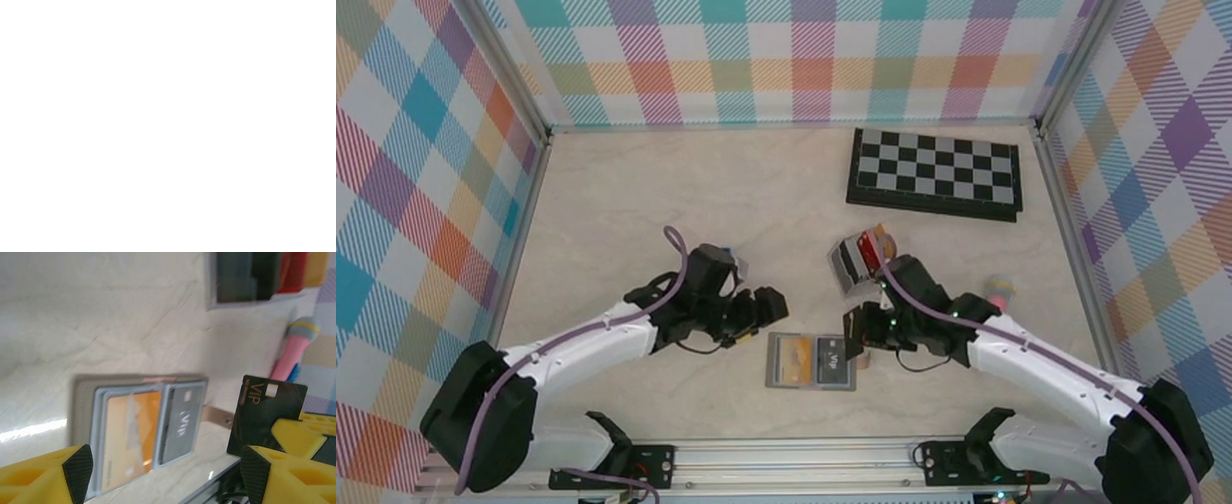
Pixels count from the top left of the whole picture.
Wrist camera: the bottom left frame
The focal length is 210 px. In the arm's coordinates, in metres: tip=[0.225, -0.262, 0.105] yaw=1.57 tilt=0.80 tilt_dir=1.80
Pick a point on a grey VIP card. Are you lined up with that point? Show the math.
Grey VIP card: pixel (181, 420)
Spot straight below the gripper: (83, 404)
Gap right in the picture ≈ 0.100 m
Gap up in the picture ≈ -0.047 m
Picture right, in the arm's axes = (cos(yaw), sin(yaw)) = (cos(1.57), sin(1.57)) = (0.001, 1.000)
Picture up, in the arm's axes = (-sin(yaw), cos(yaw)) = (-1.000, 0.001)
Move = gap right × picture right + gap up × picture up = 0.100 × (0.001, 1.000) + (-0.047) × (-1.000, 0.001) = (0.047, 0.100) m
Goal = tip + move = (0.225, -0.262) + (0.047, 0.100) = (0.272, -0.162) m
Length of the move = √(0.047² + 0.100²) = 0.110 m
Lined up (within 0.02 m)? 0.110 ≥ 0.02, so no
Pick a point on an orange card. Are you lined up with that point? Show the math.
Orange card: pixel (131, 431)
Spot straight below the gripper: (83, 404)
Gap right in the picture ≈ 0.036 m
Gap up in the picture ≈ -0.034 m
Picture right, in the arm's axes = (cos(yaw), sin(yaw)) = (cos(1.57), sin(1.57)) = (0.001, 1.000)
Picture up, in the arm's axes = (-sin(yaw), cos(yaw)) = (-1.000, 0.001)
Move = gap right × picture right + gap up × picture up = 0.036 × (0.001, 1.000) + (-0.034) × (-1.000, 0.001) = (0.034, 0.036) m
Goal = tip + move = (0.225, -0.262) + (0.034, 0.036) = (0.259, -0.226) m
Length of the move = √(0.034² + 0.036²) = 0.050 m
Lined up (within 0.02 m)? 0.050 ≥ 0.02, so no
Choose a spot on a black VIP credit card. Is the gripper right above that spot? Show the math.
Black VIP credit card: pixel (269, 404)
Spot straight below the gripper: (83, 404)
Gap right in the picture ≈ 0.135 m
Gap up in the picture ≈ -0.017 m
Picture right, in the arm's axes = (cos(yaw), sin(yaw)) = (cos(1.57), sin(1.57)) = (0.001, 1.000)
Picture up, in the arm's axes = (-sin(yaw), cos(yaw)) = (-1.000, 0.001)
Move = gap right × picture right + gap up × picture up = 0.135 × (0.001, 1.000) + (-0.017) × (-1.000, 0.001) = (0.017, 0.135) m
Goal = tip + move = (0.225, -0.262) + (0.017, 0.135) = (0.242, -0.127) m
Length of the move = √(0.017² + 0.135²) = 0.136 m
Lined up (within 0.02 m)? 0.136 ≥ 0.02, so no
